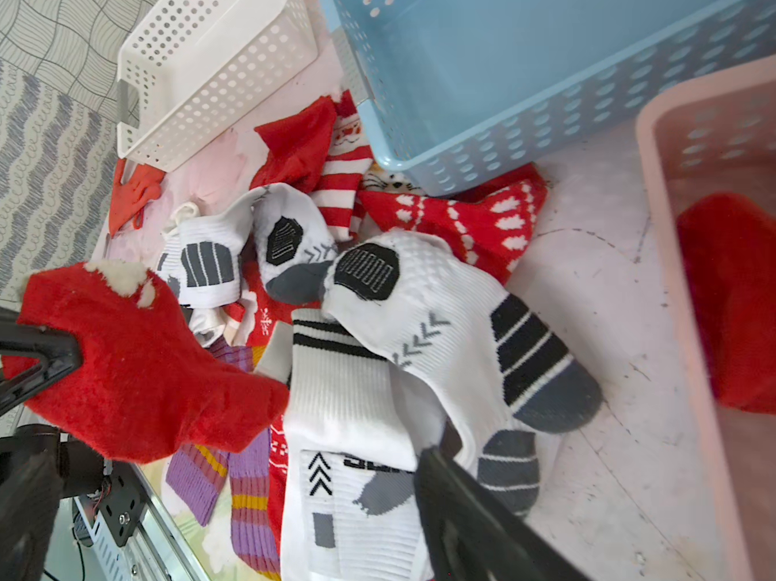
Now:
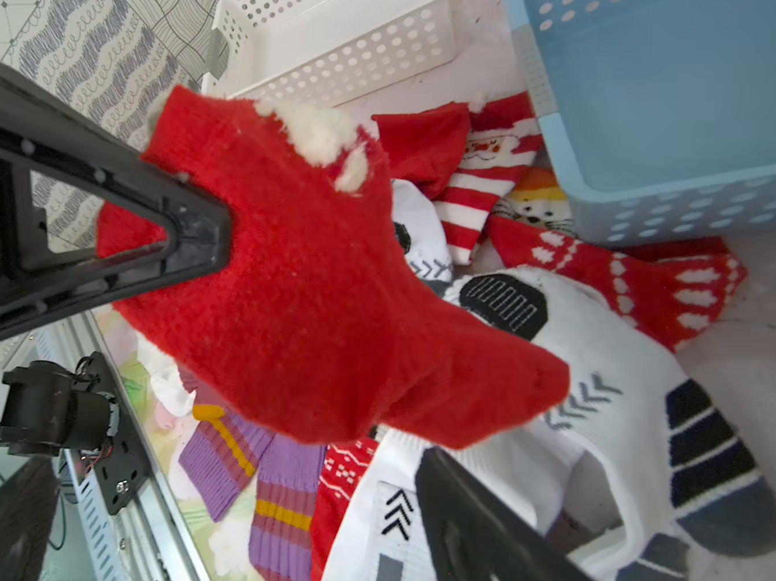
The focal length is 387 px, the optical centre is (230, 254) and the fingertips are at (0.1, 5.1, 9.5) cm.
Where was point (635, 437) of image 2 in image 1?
[462, 357]
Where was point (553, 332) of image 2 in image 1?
[402, 284]
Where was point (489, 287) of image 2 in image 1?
[354, 259]
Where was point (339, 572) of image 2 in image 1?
[292, 538]
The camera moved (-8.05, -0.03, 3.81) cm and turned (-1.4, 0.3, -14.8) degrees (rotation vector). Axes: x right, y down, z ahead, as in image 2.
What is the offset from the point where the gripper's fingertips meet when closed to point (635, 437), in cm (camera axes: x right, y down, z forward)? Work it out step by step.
Match in image 1: (462, 357)
Lens distortion: small
Corrected for the turn = (462, 357) rotated by (1.4, -0.3, 14.8) degrees = (425, 402)
Disparity in x = 425 - 635 = -210 px
Pixels from centre = 425 - 230 = 195 px
Depth = (focal length * move right - pixels from centre * move ahead) / disparity = (387 * (-8.05) - 195 * 3.81) / (-210) = (-3115.35 - 742.95) / (-210) = -3858.3 / (-210) = 18.4 cm
Right of the camera ~ 19.3 cm
Down from the camera ~ 8.1 cm
Offset = (right, down, depth) - fingertips = (19.3, 8.1, 18.4) - (0.1, 5.1, 9.5) = (19.2, 3.0, 8.9) cm
If I closed now, would that point be between the fingertips? no
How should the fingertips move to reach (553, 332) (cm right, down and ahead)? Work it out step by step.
Match in image 1: (402, 284)
Lens distortion: small
Corrected for the turn = (402, 284) rotated by (1.4, -0.3, 14.8) degrees = (387, 317)
Disparity in x = 387 - 553 = -166 px
Pixels from centre = 387 - 230 = 157 px
Depth = (focal length * move right - pixels from centre * move ahead) / disparity = (387 * (-8.05) - 157 * 3.81) / (-166) = (-3115.35 - 598.17) / (-166) = -3713.52 / (-166) = 22.4 cm
Right of the camera ~ 18.7 cm
Down from the camera ~ 4.2 cm
Offset = (right, down, depth) - fingertips = (18.7, 4.2, 22.4) - (0.1, 5.1, 9.5) = (18.6, -0.9, 12.9) cm
If I closed now, would that point be between the fingertips? no
